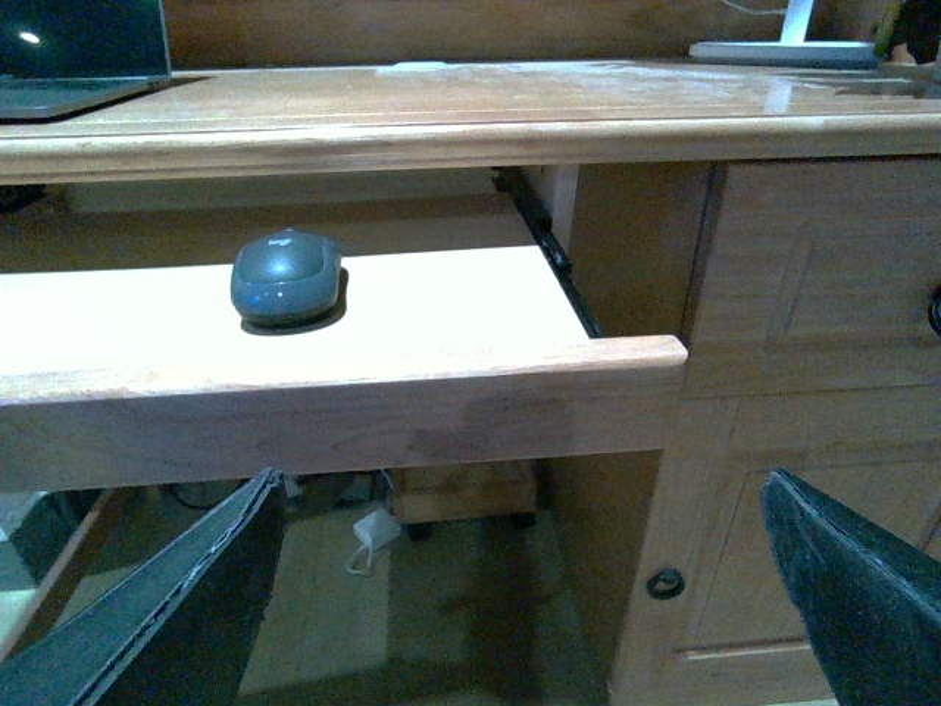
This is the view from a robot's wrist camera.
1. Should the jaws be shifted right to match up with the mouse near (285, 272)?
no
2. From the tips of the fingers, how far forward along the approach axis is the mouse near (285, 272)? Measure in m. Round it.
approximately 0.21 m
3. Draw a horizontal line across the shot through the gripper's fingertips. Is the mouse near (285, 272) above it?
yes
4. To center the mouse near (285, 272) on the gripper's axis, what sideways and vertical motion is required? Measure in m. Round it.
left by 0.10 m; down by 0.04 m
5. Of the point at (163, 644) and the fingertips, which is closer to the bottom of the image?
the point at (163, 644)
